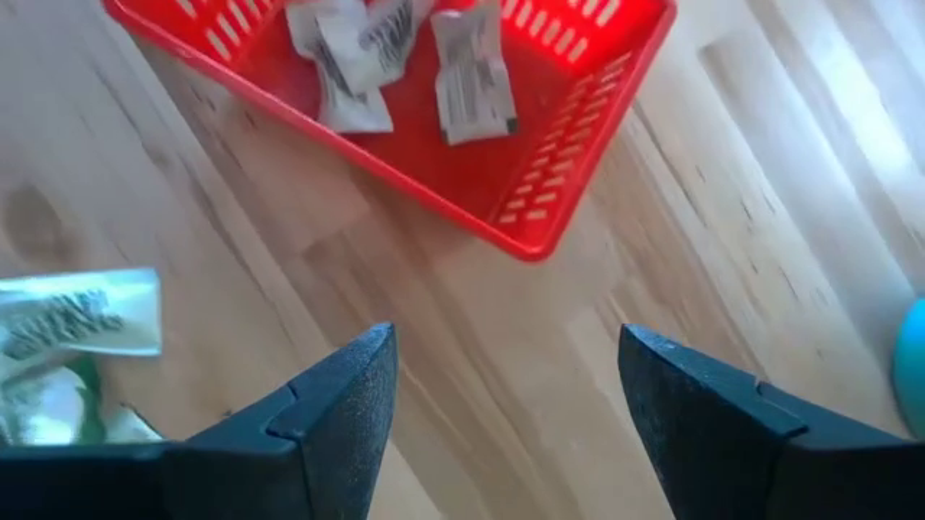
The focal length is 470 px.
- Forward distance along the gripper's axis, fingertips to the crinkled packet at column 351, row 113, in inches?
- 4.0 in.
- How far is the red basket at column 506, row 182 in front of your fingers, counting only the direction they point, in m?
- 0.111 m.
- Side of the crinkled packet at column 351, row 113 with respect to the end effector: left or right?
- Left.
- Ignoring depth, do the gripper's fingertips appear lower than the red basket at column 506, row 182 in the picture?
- Yes.
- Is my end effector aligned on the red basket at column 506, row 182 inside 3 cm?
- Yes.
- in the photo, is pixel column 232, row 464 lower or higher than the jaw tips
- Lower.
